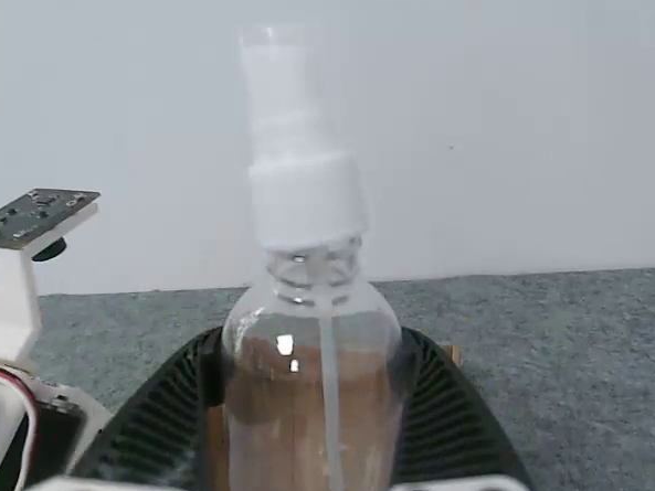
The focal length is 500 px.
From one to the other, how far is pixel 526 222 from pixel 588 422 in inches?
8.82

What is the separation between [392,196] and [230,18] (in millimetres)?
240

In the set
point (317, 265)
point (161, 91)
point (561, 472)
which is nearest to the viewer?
point (317, 265)

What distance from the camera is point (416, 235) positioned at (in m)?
0.562

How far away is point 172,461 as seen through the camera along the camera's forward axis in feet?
0.280

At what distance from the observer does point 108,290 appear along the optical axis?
2.085ft

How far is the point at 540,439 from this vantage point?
0.377 m

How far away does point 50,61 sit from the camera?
497mm

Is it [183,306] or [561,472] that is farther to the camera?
[183,306]

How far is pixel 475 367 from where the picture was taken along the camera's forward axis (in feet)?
1.486

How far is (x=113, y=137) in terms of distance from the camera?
540 mm

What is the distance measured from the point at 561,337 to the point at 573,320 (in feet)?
0.101

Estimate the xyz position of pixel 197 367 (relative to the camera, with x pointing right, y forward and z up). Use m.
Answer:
(-0.029, 0.112, -0.027)

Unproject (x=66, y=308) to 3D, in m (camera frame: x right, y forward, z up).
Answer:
(-0.328, 0.634, -0.079)

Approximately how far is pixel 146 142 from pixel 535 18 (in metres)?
0.405

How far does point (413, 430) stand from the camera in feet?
0.305

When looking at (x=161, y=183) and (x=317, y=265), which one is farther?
(x=161, y=183)

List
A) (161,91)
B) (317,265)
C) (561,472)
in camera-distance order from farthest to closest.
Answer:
(161,91) → (561,472) → (317,265)

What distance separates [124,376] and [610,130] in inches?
21.18

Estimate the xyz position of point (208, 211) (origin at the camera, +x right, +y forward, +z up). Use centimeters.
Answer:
(-13.7, 57.4, 3.9)

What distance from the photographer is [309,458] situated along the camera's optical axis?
12.3 centimetres

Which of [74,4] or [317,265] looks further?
[74,4]

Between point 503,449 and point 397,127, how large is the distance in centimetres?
44.9
